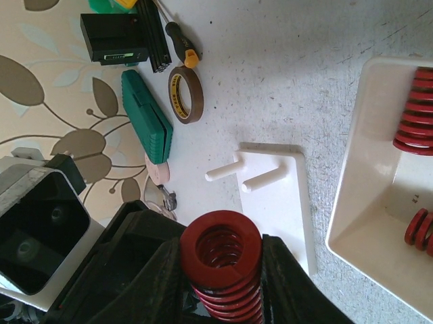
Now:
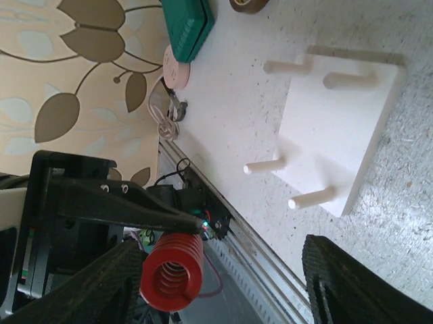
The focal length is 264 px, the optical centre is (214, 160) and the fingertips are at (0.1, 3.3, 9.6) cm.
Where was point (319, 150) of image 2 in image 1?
[274, 224]
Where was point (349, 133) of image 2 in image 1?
[287, 209]
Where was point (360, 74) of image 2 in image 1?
[275, 164]
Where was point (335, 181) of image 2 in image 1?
[294, 247]
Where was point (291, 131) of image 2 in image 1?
[251, 212]
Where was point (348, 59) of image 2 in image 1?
[265, 154]
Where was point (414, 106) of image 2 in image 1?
[319, 181]
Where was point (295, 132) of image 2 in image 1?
[254, 212]
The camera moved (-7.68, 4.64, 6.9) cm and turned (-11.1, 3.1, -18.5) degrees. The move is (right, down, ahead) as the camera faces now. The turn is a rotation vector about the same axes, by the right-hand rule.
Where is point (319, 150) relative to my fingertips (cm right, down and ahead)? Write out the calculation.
Match in image 1: (274, 224)
Lens distortion: small
Without the rotation = (274, 224) rotated by (11.1, -3.1, 18.5) degrees = (243, 185)
Parallax in x = 243 - 319 = -76 px
Pixels from centre = 243 - 214 = 29 px
Depth = (focal length * move right - pixels from centre * move ahead) / parallax = (264 * (-7.68) - 29 * 6.9) / (-76) = (-2027.52 - 200.1) / (-76) = -2227.62 / (-76) = 29.3 cm
Right of the camera = (x - centre x) * depth / focal length = (319 - 214) * 29.3 / 264 = 11.7 cm
Down from the camera = (y - centre y) * depth / focal length = (150 - 160) * 29.3 / 264 = -1.1 cm
Offset = (right, down, depth) - fingertips = (11.7, -1.1, 29.3) - (0.1, 3.3, 9.6) = (11.6, -4.4, 19.7) cm
Between the fingers? no
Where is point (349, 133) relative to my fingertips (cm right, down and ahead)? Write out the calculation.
Match in image 1: (287, 209)
Lens distortion: small
Without the rotation = (287, 209) rotated by (11.1, -3.1, 18.5) degrees = (260, 175)
Parallax in x = 260 - 349 = -89 px
Pixels from centre = 260 - 214 = 46 px
Depth = (focal length * move right - pixels from centre * move ahead) / parallax = (264 * (-7.68) - 46 * 6.9) / (-89) = (-2027.52 - 317.4) / (-89) = -2344.92 / (-89) = 26.3 cm
Right of the camera = (x - centre x) * depth / focal length = (349 - 214) * 26.3 / 264 = 13.4 cm
Down from the camera = (y - centre y) * depth / focal length = (133 - 160) * 26.3 / 264 = -2.7 cm
Offset = (right, down, depth) - fingertips = (13.4, -2.7, 26.3) - (0.1, 3.3, 9.6) = (13.3, -6.0, 16.7) cm
Between the fingers? no
